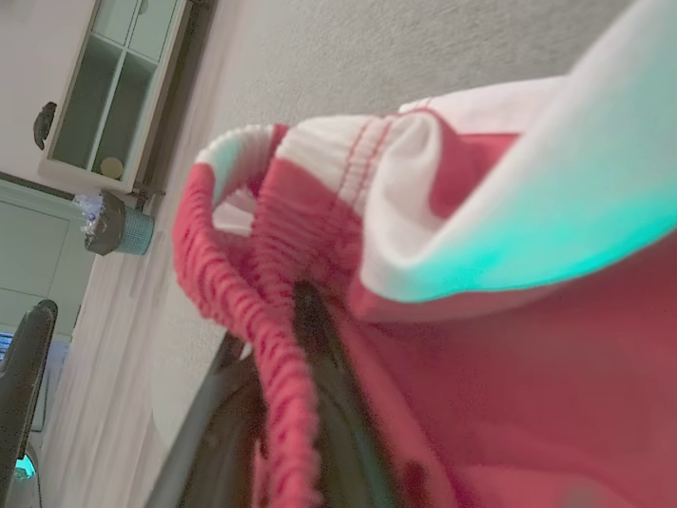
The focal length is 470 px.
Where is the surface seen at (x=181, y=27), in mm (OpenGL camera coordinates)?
(-693, 1004, -2008)

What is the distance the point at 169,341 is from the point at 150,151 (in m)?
1.815

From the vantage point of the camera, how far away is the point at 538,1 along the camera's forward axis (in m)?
0.154

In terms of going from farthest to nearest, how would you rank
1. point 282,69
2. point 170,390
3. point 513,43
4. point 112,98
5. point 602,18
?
point 112,98 → point 170,390 → point 282,69 → point 513,43 → point 602,18

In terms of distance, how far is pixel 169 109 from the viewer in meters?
2.100

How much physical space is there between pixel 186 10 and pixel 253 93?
200.7 cm

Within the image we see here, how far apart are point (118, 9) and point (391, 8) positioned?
2.100 m

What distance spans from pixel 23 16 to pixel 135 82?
0.592 m

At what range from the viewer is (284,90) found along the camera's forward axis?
31.1 centimetres

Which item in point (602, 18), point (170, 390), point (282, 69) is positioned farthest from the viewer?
point (170, 390)

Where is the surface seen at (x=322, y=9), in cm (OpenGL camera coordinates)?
(-1.0, 15.4, -29.7)

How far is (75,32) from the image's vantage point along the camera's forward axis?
78.51 inches

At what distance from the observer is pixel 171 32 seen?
1988 mm

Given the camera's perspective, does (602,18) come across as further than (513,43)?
No

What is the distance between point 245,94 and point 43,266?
2.524 m

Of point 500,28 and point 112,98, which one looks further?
point 112,98

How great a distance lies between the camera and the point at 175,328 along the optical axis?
40.1 cm

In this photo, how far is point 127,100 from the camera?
6.310ft

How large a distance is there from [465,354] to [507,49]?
99mm

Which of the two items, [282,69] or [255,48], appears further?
[255,48]

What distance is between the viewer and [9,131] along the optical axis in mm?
1941

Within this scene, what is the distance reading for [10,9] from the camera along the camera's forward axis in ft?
6.107

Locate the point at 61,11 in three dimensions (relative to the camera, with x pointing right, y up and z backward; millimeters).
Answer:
(-1239, 1093, -1959)
